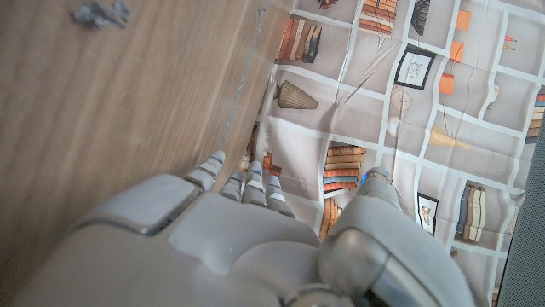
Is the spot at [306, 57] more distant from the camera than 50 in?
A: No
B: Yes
A
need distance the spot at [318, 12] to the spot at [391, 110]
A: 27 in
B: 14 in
B
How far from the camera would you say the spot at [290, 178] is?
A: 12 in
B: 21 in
B
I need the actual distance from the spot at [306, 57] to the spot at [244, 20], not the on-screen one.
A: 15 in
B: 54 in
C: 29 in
A
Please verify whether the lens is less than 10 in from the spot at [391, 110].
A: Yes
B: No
B
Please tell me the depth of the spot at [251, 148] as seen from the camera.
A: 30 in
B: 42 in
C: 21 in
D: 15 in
C
